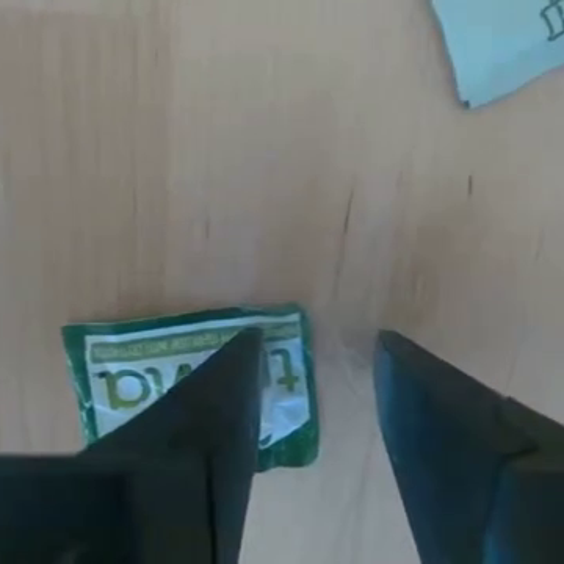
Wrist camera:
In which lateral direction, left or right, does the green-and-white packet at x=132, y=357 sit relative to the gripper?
The answer is left.
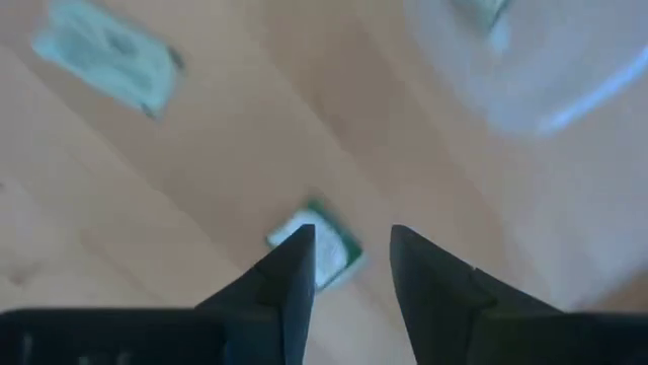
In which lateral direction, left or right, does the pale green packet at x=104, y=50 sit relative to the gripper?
The answer is left.
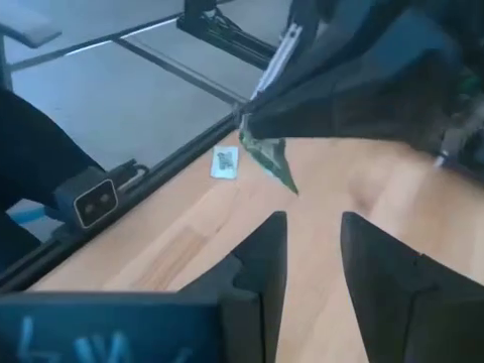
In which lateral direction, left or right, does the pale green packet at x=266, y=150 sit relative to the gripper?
The answer is left.
